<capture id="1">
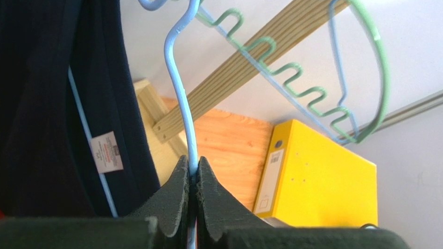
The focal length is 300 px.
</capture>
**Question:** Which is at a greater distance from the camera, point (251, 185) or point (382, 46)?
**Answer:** It would be point (251, 185).

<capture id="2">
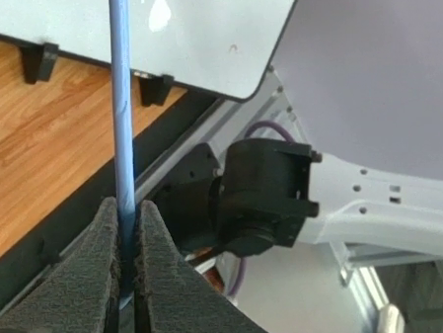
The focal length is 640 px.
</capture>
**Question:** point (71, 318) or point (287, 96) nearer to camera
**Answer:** Going with point (71, 318).

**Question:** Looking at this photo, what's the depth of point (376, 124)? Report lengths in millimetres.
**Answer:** About 834mm.

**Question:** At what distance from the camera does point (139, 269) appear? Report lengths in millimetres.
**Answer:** The camera is 105mm from point (139, 269).

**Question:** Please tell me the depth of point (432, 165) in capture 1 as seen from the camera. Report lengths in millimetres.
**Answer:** The camera is 902mm from point (432, 165) in capture 1.

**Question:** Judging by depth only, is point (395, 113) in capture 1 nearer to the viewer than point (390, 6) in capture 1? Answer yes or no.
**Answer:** no

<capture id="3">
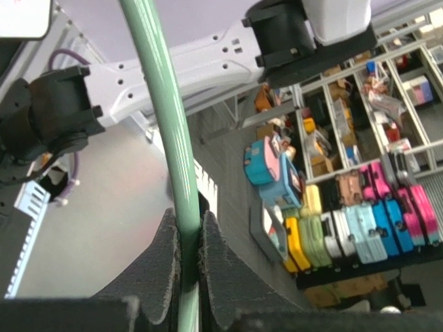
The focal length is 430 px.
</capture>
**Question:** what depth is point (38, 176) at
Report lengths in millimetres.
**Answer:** The depth is 496mm.

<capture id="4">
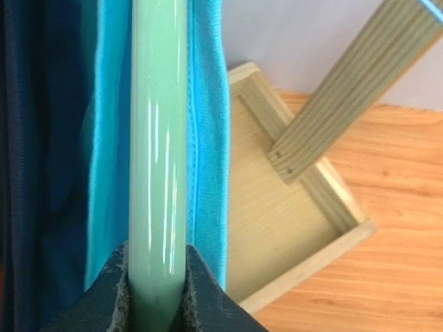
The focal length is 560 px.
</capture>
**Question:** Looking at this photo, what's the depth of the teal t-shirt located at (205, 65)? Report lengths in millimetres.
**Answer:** The teal t-shirt located at (205, 65) sits about 144mm away.

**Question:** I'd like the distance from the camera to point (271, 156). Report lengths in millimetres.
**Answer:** Maybe 665mm.

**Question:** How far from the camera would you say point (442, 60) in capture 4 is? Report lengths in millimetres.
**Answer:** 667mm from the camera.

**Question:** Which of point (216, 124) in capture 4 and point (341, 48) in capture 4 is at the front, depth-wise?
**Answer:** The nearer one is point (216, 124) in capture 4.

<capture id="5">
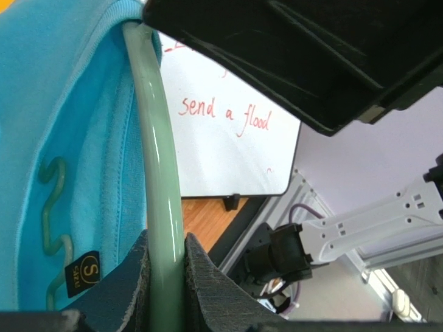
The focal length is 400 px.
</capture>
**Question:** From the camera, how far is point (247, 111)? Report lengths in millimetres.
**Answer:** 721mm from the camera.

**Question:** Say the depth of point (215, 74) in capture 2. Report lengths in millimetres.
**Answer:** It's roughly 667mm from the lens.

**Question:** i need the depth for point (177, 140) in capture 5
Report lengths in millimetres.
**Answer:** Its depth is about 624mm.

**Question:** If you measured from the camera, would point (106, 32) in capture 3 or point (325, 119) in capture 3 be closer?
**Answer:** Point (106, 32) in capture 3 is closer.

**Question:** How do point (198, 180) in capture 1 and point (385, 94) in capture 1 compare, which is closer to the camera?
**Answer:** That's point (198, 180) in capture 1.

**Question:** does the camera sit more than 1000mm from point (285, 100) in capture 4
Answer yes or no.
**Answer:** no

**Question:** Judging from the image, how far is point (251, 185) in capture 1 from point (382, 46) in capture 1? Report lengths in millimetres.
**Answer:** Straight line: 440mm.

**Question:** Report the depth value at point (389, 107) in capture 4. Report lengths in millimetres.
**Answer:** Roughly 748mm.

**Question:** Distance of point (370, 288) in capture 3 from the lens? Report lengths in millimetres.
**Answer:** Its depth is about 4177mm.

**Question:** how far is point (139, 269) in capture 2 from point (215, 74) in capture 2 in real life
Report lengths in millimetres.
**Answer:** They're about 573mm apart.

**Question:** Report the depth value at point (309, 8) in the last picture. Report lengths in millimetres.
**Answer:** Roughly 128mm from the viewpoint.

